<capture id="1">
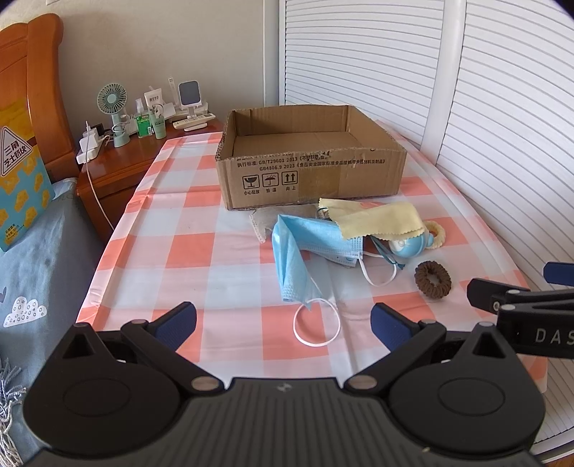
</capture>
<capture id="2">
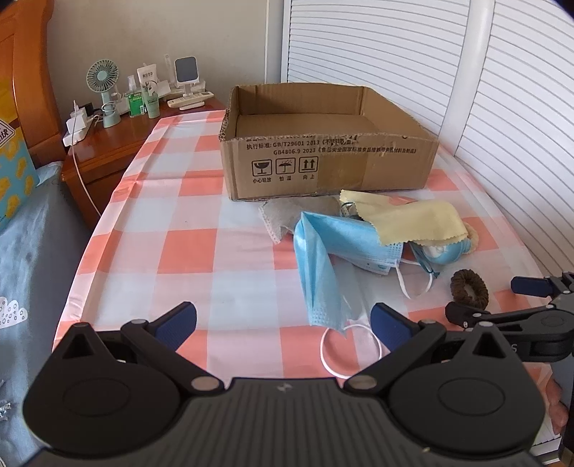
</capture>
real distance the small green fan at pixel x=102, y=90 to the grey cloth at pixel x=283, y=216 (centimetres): 71.4
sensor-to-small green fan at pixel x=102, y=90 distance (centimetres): 54.0
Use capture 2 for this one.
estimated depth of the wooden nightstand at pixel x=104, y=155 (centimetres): 49.4
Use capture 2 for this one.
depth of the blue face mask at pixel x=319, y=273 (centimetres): 17.7
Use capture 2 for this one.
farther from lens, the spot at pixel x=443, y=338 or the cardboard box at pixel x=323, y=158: cardboard box at pixel x=323, y=158
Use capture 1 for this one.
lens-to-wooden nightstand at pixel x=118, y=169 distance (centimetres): 58.4
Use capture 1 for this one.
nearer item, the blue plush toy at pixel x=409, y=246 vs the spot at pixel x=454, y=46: blue plush toy at pixel x=409, y=246
